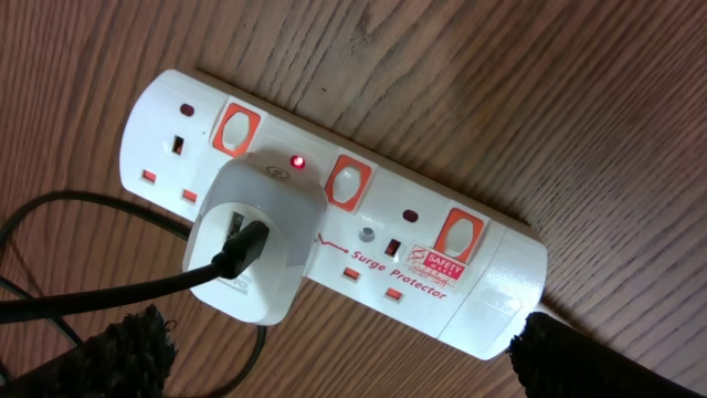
For pixel column 404, row 292 versus pixel column 137, row 369, closer to the camera is pixel column 137, row 369.
The distance from the camera to pixel column 628, row 197 is 159 millimetres.
The estimated depth of pixel column 25, row 118 from the camera is 201 millimetres.
Of pixel column 589, row 22 and pixel column 560, row 299, the shallower in depth is pixel column 589, row 22.
Pixel column 86, row 128 is at a depth of 197 millimetres.
As the crow flies, pixel column 25, row 118 to pixel column 628, row 197 is 314 millimetres.
